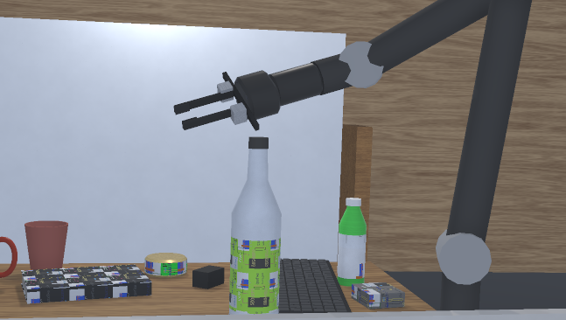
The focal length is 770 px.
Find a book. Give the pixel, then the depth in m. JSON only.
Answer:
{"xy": [84, 283], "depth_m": 1.351}

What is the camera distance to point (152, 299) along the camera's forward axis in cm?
135.9

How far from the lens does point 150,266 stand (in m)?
1.528

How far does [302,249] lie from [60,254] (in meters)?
0.742

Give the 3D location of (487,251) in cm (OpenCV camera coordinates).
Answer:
(24.4, 10.9, 91.6)

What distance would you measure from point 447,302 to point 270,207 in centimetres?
31.6

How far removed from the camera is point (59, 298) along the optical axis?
4.349 ft

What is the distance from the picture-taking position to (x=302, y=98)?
1.031m

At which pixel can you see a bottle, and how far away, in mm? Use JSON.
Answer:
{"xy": [255, 240], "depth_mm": 1134}

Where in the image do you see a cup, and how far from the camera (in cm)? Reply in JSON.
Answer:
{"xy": [45, 243], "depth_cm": 149.7}

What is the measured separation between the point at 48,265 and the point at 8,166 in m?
0.515

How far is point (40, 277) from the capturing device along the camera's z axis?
138.7 centimetres

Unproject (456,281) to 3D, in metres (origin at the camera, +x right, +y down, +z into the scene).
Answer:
(0.208, 0.146, 0.923)

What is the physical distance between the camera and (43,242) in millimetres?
1496

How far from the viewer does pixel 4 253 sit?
1.944m

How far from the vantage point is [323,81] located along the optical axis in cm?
102.9

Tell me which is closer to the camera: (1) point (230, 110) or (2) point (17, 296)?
(1) point (230, 110)

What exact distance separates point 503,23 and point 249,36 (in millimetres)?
1165
